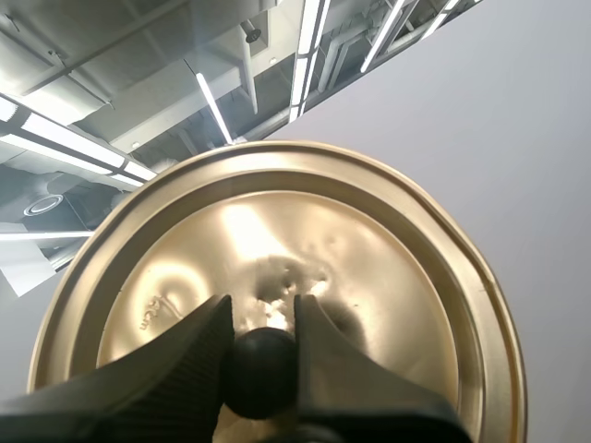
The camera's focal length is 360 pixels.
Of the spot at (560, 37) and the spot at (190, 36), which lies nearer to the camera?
the spot at (560, 37)
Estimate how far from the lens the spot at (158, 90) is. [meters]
2.26 m
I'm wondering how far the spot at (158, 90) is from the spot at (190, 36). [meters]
0.44 m
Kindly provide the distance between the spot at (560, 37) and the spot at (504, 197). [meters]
0.22 m
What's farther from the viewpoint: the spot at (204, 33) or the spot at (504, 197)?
the spot at (204, 33)
